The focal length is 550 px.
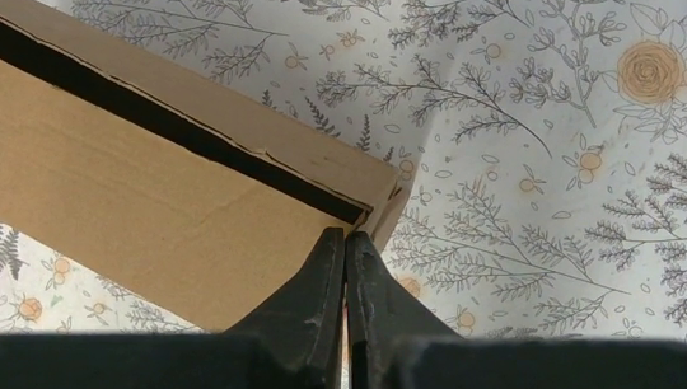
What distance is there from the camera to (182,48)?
1.276ft

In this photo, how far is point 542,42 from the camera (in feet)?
1.143

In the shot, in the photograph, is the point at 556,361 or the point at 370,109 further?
the point at 370,109

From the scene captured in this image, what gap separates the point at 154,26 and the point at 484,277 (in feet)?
0.951

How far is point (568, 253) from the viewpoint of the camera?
35.6cm

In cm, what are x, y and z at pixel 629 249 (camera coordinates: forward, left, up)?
(34.9, -18.2, -3.5)

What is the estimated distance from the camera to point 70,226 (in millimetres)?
207

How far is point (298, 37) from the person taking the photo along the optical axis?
0.374 meters

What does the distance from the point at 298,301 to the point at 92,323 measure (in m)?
0.379

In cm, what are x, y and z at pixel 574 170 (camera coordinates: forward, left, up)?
(35.1, -14.8, 1.5)

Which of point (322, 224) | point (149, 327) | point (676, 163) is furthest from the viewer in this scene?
point (149, 327)

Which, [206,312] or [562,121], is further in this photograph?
[562,121]

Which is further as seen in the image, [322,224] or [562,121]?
[562,121]

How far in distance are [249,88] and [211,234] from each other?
0.673 ft

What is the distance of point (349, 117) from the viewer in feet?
1.222

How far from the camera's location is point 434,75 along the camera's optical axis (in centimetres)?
36.1

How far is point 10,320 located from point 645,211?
1.522ft

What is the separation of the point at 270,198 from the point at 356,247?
75 mm

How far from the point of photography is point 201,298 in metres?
0.201

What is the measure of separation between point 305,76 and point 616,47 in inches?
7.94

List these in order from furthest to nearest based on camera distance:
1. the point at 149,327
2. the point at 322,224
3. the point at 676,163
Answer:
the point at 149,327
the point at 676,163
the point at 322,224

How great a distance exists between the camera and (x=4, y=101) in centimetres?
20.9

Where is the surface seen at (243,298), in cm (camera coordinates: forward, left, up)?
(19.9, 3.6, -3.7)
